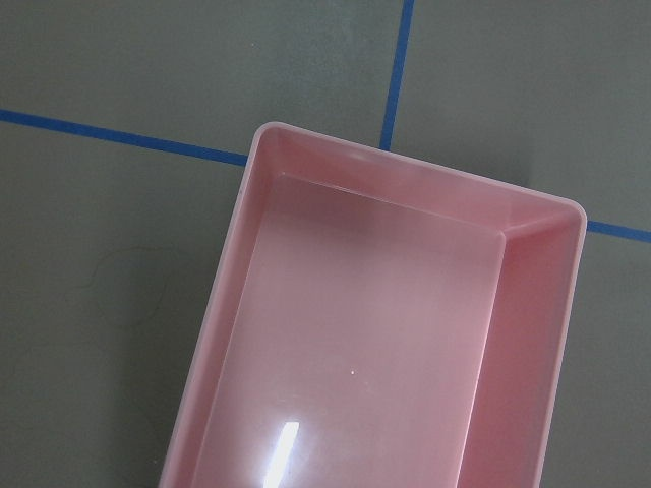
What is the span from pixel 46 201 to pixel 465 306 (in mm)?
381

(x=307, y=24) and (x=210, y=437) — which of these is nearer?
(x=210, y=437)

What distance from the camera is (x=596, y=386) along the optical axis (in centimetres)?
43.3

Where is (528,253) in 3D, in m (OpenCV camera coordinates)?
(0.170, 0.009, 0.397)

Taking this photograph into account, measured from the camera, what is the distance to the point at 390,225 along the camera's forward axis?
428 millimetres

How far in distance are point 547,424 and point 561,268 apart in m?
0.111

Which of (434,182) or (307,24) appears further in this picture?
(307,24)

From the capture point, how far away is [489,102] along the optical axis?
449 mm

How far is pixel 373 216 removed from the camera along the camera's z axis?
42.7cm

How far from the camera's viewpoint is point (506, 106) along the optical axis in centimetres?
45.0

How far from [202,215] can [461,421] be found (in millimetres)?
293

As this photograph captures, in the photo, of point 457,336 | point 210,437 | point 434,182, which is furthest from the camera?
point 457,336

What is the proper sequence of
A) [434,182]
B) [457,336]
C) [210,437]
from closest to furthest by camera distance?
[434,182], [210,437], [457,336]

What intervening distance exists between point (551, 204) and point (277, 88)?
0.836 ft

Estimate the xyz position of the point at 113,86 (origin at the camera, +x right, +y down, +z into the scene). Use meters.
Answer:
(-0.191, -0.139, 0.420)

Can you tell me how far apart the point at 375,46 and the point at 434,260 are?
0.688 feet

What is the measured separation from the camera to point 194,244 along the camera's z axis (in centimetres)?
41.3

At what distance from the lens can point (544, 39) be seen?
18.11 inches

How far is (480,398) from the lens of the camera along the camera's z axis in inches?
16.24

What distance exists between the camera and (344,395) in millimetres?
411

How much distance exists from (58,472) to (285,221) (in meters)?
0.282

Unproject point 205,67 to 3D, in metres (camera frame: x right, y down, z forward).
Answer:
(-0.110, -0.160, 0.429)

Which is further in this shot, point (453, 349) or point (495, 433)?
point (453, 349)
